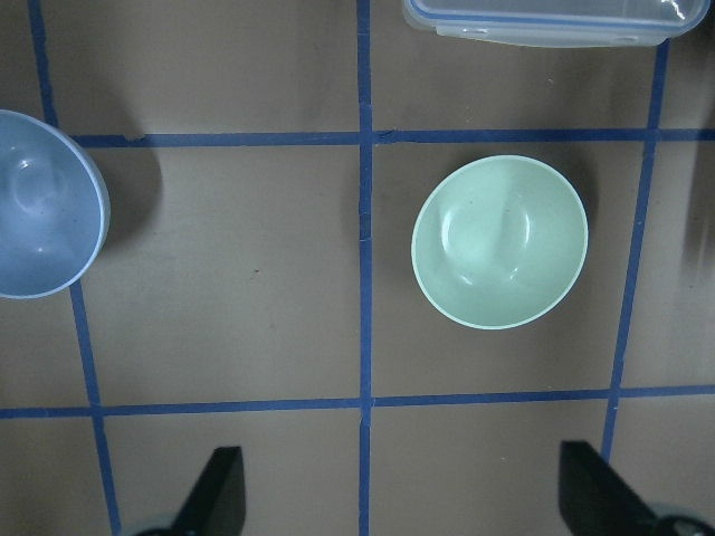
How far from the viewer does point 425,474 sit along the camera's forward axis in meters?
0.51

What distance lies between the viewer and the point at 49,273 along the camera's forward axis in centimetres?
39.4

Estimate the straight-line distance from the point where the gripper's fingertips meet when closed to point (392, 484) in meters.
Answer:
0.38

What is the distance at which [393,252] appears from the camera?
448 mm

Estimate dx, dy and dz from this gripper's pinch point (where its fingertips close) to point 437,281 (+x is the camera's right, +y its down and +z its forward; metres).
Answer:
(0.052, -0.046, 0.267)

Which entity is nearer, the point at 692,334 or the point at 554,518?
the point at 692,334

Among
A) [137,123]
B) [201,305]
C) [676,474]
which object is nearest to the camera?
[137,123]

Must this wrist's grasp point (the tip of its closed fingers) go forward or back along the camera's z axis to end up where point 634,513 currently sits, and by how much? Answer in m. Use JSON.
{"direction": "back", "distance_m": 0.050}

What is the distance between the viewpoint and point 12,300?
1.448 feet

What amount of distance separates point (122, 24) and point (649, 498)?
65.2 cm

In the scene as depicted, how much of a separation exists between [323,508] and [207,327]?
21.8 centimetres

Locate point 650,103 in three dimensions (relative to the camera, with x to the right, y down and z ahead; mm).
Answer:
(237, -135, 423)

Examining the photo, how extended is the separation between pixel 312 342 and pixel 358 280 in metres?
0.07

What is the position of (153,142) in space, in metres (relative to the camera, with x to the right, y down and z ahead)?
(-0.163, -0.100, 0.412)

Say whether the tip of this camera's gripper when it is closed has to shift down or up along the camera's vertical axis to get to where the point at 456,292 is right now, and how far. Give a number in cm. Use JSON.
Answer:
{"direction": "up", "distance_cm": 3.8}

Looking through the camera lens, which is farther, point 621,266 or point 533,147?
point 621,266

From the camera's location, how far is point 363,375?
0.48 meters

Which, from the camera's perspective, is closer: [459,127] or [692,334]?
[459,127]

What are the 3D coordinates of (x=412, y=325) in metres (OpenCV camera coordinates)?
(0.048, 0.052, 0.466)

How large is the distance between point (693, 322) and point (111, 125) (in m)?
0.53

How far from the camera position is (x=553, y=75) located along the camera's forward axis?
0.41 m

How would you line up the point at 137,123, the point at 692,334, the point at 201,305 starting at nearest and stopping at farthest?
the point at 137,123, the point at 201,305, the point at 692,334

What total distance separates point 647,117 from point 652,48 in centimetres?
5.3

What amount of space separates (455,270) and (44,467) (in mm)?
424

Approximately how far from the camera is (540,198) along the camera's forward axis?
0.42 m

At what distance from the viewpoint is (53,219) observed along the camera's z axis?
0.41 metres

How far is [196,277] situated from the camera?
44.4 cm
